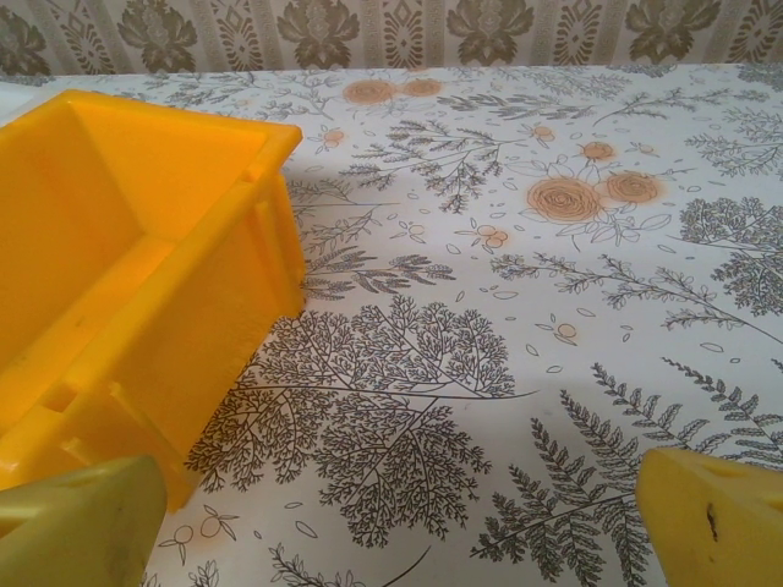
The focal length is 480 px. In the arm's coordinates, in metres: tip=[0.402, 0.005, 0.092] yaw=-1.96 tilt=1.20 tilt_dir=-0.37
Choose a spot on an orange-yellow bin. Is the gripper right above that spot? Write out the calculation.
Orange-yellow bin: pixel (135, 257)
Going straight down, the gripper lands at: (413, 574)
Gap right in the picture: about -0.139 m
Gap up in the picture: about 0.148 m
Picture right, in the arm's axes = (cos(yaw), sin(yaw)) = (cos(-1.96), sin(-1.96)) = (-0.379, -0.925)
Picture up, in the arm's axes = (-sin(yaw), cos(yaw)) = (0.925, -0.379)
Move = gap right * picture right + gap up * picture up = -0.139 * (-0.379, -0.925) + 0.148 * (0.925, -0.379) = (0.190, 0.072) m
Target = tip + move = (0.402, 0.005) + (0.190, 0.072) = (0.592, 0.077) m
Length of the move = sqrt(0.190^2 + 0.072^2) = 0.203 m
Lined up (within 0.02 m)? 0.203 >= 0.02, so no
